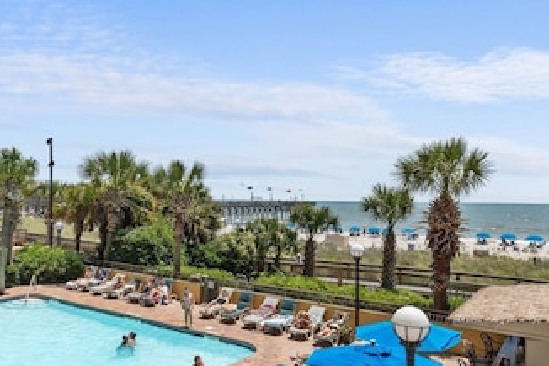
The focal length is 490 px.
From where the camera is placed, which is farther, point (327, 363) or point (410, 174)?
point (410, 174)

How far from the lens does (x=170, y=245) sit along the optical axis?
2555 cm

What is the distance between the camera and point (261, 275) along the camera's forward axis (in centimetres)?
2240

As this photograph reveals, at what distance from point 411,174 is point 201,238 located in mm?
12775

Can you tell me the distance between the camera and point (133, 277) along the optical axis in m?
22.5

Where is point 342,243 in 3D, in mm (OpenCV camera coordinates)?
(6628, 6281, 51083)

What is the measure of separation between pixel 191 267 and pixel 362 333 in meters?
15.5

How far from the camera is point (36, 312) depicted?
62.5 feet

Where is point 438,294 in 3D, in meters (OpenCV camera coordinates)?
(5.20, 3.64, 16.55)

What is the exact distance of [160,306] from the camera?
64.8ft

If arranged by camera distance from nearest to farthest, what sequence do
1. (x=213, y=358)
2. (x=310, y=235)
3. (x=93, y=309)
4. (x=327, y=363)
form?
1. (x=327, y=363)
2. (x=213, y=358)
3. (x=93, y=309)
4. (x=310, y=235)

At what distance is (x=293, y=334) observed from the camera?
16.0m

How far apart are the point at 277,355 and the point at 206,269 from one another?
10503 millimetres

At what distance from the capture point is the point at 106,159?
2596 centimetres

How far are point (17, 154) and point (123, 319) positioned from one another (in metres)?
9.91

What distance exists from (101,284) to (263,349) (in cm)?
1050

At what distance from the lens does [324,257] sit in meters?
34.7

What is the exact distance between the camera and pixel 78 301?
20034mm

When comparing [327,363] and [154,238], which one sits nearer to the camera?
[327,363]

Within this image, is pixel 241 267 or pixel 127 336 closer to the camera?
pixel 127 336

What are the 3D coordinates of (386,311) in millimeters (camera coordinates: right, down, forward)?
(3493, 4148, 16193)

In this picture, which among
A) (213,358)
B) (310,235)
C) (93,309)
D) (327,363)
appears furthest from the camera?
(310,235)

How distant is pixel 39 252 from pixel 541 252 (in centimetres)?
5399
